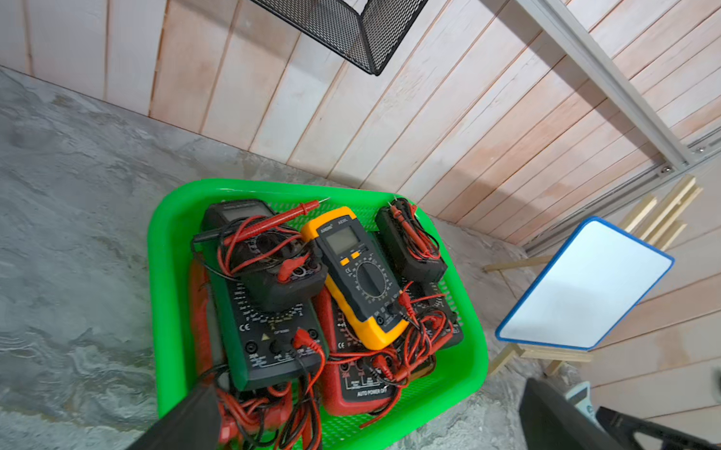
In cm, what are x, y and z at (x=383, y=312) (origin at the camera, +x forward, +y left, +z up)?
(32.2, -2.3, -8.1)

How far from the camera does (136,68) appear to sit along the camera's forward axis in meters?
0.401

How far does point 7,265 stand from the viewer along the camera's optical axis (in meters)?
0.288

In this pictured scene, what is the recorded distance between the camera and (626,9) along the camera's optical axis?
16.63 inches

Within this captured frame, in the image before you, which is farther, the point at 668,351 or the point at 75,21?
the point at 668,351

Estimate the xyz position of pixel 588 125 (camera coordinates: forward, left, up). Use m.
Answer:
(0.577, -0.420, 0.172)

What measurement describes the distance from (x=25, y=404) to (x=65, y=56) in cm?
34.6

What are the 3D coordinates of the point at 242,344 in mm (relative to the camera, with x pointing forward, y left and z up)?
(257, 91, -87)

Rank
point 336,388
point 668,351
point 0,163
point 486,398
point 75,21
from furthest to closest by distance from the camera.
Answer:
1. point 668,351
2. point 486,398
3. point 75,21
4. point 0,163
5. point 336,388

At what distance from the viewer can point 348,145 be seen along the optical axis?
0.540 m

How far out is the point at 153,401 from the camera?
0.297 meters

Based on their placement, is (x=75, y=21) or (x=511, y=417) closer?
(x=75, y=21)

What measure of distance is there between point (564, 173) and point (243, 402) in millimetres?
710

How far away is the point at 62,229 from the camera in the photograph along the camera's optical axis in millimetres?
322

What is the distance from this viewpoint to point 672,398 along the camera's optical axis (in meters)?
0.616

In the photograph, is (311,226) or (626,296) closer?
(311,226)

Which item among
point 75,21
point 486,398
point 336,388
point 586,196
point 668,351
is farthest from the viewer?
point 586,196

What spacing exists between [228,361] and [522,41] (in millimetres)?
514

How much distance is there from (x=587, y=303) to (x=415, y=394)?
327 millimetres

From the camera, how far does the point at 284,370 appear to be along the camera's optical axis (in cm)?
25.9

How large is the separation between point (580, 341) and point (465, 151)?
1.253 feet

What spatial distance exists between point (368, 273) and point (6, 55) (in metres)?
0.464

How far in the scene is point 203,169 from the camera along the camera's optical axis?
0.442 meters
